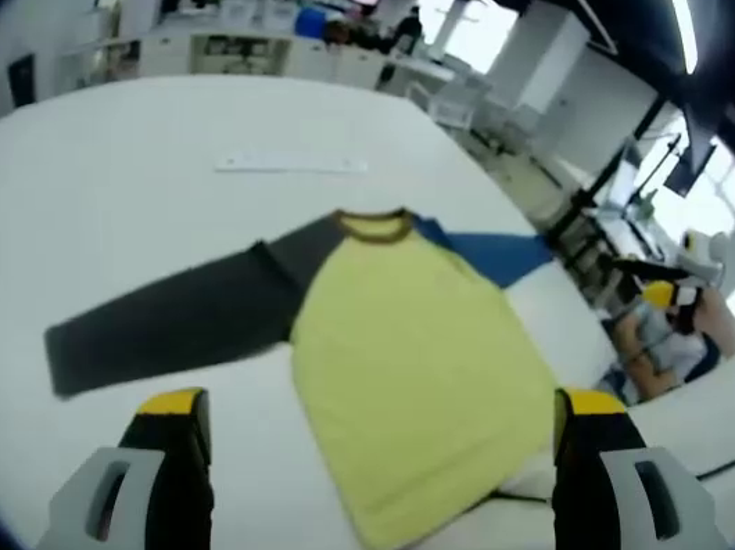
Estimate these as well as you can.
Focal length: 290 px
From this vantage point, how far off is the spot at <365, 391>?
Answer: Depth: 293 millimeters.
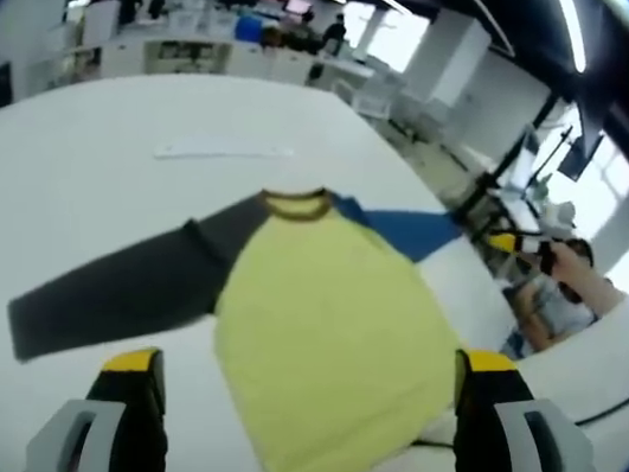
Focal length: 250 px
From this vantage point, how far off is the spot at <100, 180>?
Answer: Depth: 310 millimeters.
